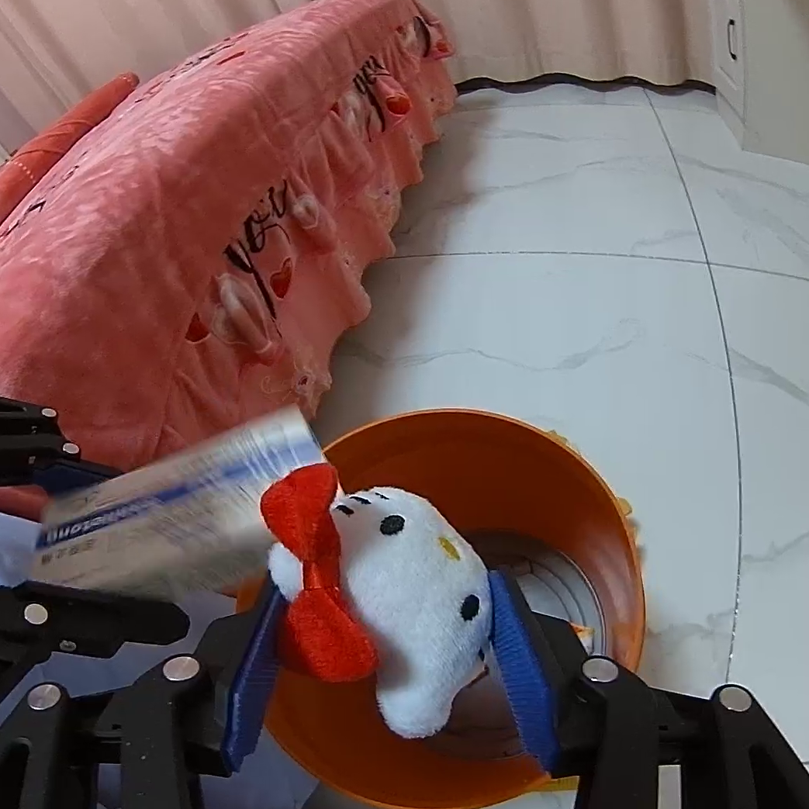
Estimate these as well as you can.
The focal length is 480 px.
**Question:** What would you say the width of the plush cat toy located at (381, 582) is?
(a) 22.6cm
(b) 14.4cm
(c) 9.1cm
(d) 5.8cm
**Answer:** d

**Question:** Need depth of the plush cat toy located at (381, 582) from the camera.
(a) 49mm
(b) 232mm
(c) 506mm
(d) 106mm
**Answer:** d

